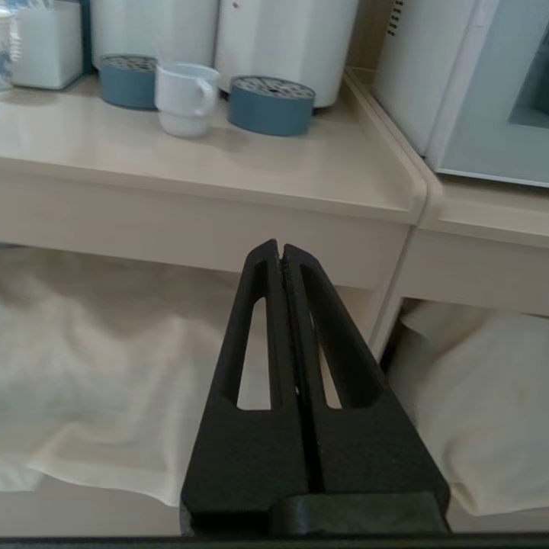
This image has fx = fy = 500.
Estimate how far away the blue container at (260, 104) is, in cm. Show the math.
Physical size ≈ 11.3 cm
Edges: (229, 100), (312, 112)
Apparent size = sqrt((312 - 229)^2 + (112 - 100)^2) = 84 px
Distance = focal length * physical size / apparent size = 500 * 11.3 / 84 = 67.3 cm
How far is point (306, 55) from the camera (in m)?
0.712
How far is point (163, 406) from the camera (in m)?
0.766
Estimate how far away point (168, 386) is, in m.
0.761
